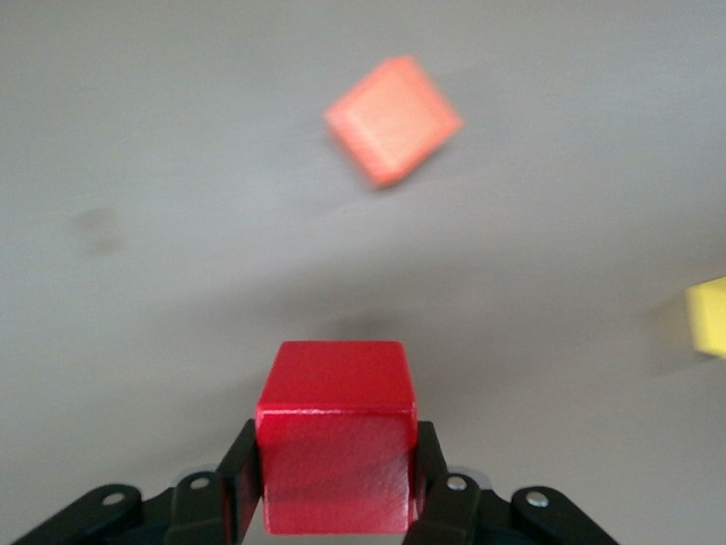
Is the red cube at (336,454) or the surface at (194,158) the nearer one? the red cube at (336,454)
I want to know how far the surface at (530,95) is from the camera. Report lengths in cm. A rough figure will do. around 29 cm
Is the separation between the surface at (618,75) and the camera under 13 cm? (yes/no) no
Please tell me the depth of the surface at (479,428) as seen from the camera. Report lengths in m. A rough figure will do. around 0.31 m
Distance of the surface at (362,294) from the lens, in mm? around 292 mm
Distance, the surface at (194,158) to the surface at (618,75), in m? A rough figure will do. around 0.28 m
